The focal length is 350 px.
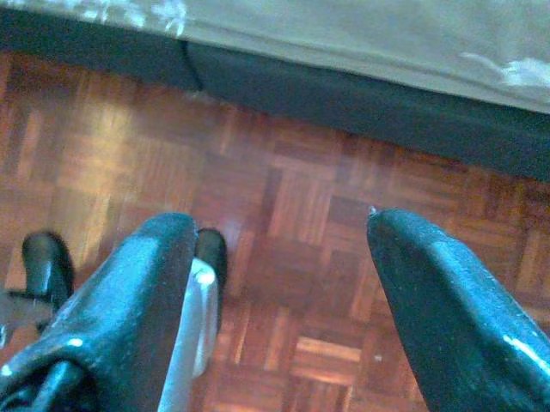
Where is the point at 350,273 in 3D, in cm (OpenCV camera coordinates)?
(15.6, 14.0, 69.3)

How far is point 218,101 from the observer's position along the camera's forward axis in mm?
667

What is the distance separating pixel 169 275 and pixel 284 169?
61.0cm

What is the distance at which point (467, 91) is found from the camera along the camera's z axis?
0.39m

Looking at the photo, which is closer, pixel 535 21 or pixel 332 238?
pixel 535 21

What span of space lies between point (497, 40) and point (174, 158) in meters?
0.54

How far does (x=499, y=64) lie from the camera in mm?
343

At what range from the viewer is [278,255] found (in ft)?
2.26

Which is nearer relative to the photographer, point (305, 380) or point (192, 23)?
point (192, 23)

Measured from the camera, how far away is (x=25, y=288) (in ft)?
2.17

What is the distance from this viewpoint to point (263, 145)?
682 millimetres

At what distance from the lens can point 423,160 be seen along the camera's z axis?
692 millimetres

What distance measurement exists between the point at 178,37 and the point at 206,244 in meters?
0.36

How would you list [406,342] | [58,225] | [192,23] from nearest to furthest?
1. [406,342]
2. [192,23]
3. [58,225]

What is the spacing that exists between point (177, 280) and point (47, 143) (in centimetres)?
71.1

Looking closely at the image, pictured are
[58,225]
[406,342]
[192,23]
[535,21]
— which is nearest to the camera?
[406,342]

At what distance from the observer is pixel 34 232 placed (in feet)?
2.13

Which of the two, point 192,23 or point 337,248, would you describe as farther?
point 337,248

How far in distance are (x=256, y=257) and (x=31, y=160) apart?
0.47 metres

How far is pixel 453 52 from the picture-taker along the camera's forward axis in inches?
13.44

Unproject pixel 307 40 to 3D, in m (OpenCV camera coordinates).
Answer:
(0.038, -0.180, 0.375)

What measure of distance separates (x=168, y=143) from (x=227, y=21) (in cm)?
33.1

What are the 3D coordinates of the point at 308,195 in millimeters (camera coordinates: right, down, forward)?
(72, -18, 685)
